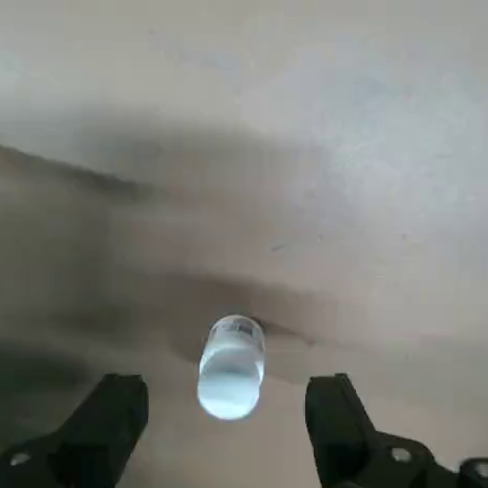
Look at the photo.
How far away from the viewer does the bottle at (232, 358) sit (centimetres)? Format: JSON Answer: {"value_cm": 19.3}
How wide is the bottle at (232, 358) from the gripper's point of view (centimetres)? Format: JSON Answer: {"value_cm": 3.1}
